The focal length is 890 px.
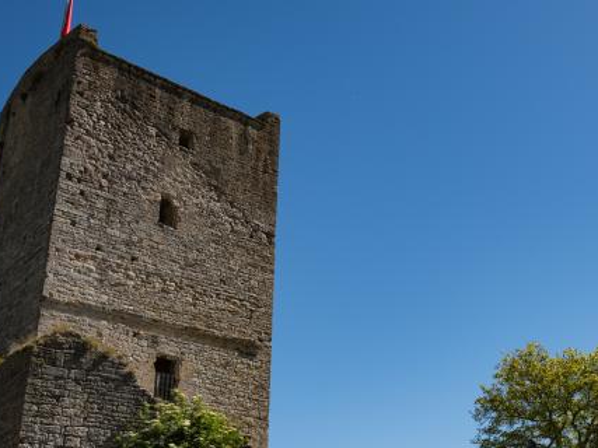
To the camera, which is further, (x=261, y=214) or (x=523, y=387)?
(x=523, y=387)

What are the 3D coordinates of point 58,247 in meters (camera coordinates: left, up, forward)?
(4.37, -0.42, 16.34)

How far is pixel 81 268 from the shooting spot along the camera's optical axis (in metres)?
16.5

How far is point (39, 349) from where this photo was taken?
13.0m

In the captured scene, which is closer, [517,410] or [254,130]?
[254,130]

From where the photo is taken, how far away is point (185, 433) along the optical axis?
45.3 feet

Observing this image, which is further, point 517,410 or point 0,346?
point 517,410

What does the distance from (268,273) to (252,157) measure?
278cm

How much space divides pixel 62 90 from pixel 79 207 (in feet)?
9.38

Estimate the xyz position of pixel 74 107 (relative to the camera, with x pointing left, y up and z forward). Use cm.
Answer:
(443, 231, 1778)

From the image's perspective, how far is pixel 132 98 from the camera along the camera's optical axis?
1876cm

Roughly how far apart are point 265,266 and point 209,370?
9.45 feet

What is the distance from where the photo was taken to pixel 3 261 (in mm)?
18151

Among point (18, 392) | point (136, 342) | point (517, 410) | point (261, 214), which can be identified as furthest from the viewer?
point (517, 410)

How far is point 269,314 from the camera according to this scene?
18.9 meters

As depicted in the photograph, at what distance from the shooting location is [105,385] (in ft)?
44.2

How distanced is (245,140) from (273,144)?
2.85 feet

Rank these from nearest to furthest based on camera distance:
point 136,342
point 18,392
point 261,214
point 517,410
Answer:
point 18,392
point 136,342
point 261,214
point 517,410

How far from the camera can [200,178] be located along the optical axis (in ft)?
62.5

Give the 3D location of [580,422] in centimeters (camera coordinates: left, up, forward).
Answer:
(-819, -576, 2588)

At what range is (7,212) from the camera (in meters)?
18.9

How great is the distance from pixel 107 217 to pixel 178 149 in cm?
254

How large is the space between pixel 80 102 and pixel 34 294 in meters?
4.12
